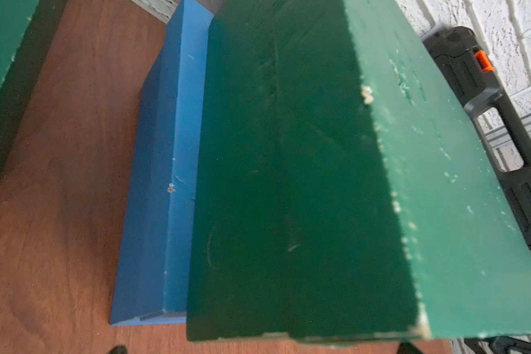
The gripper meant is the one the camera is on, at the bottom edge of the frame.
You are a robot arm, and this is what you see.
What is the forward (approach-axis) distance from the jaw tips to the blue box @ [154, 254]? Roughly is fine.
approx. 7 cm

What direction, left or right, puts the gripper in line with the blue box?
left

